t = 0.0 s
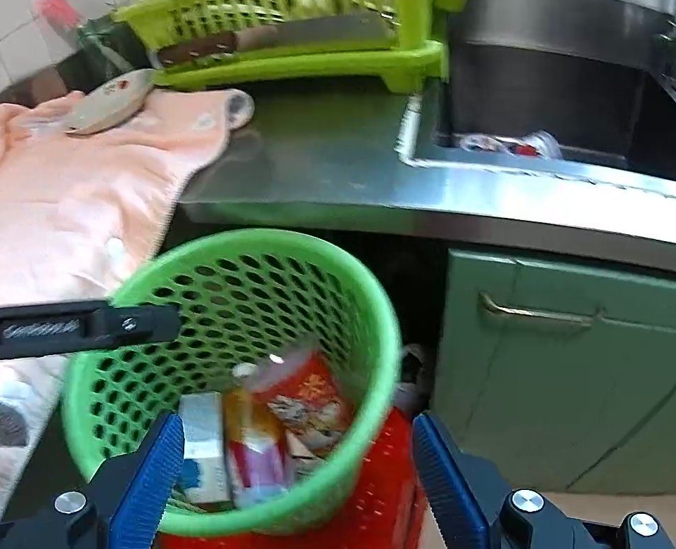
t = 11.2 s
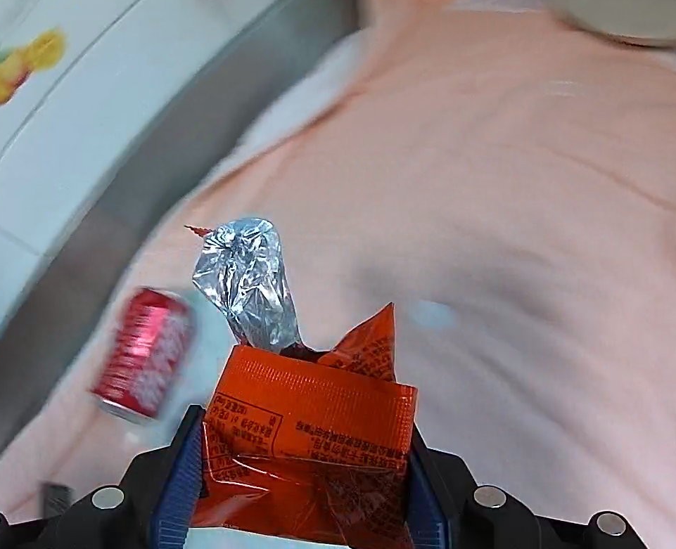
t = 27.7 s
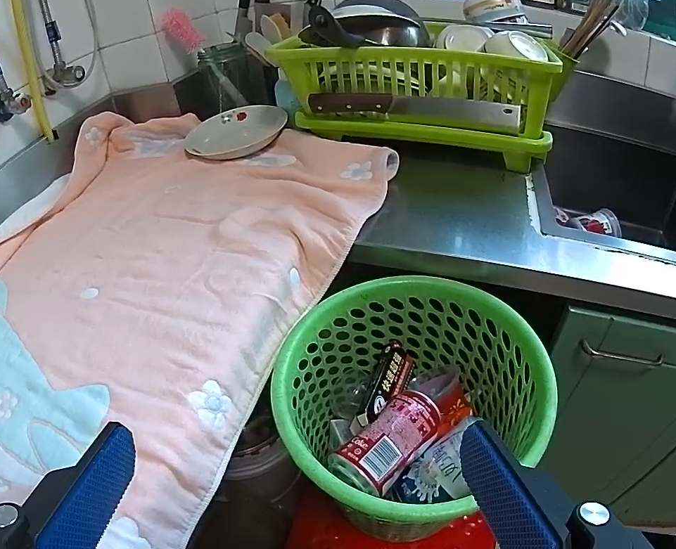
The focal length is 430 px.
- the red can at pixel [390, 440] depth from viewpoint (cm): 37.1
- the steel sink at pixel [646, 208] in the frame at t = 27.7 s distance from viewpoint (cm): 77.4
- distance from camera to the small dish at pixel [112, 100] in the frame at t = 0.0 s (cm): 62.5
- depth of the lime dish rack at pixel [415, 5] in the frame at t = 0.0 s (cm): 41.0
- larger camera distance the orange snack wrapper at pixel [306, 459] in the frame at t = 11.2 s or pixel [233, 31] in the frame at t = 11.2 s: pixel [233, 31] in the frame at t = 11.2 s
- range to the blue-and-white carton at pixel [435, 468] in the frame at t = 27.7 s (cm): 36.7
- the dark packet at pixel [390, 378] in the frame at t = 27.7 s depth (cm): 47.5
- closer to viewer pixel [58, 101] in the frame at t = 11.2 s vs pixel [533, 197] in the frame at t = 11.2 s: pixel [533, 197] in the frame at t = 11.2 s
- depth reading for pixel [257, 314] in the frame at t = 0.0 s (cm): 45.1
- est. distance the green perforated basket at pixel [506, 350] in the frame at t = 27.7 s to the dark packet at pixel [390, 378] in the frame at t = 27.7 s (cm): 13.4
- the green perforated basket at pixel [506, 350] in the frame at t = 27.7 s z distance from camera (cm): 43.7
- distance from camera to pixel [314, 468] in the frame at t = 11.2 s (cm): 9.8
